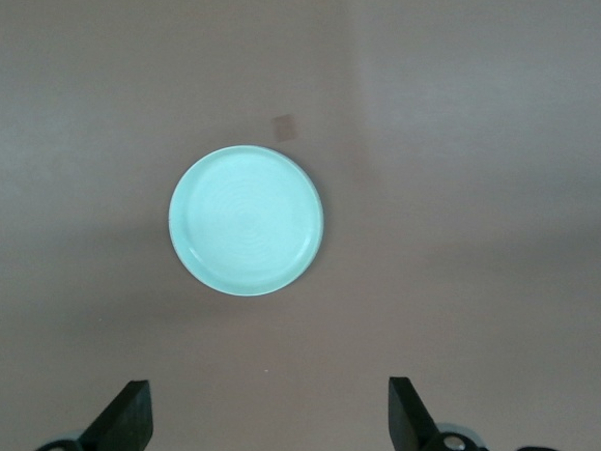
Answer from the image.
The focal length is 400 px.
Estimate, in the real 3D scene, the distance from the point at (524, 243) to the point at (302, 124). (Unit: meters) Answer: 0.32
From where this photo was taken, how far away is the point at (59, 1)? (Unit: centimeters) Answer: 46
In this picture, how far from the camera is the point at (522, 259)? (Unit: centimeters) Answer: 52
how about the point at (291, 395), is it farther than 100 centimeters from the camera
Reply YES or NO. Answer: NO
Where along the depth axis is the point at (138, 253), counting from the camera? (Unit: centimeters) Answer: 51
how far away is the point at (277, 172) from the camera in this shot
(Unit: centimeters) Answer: 49
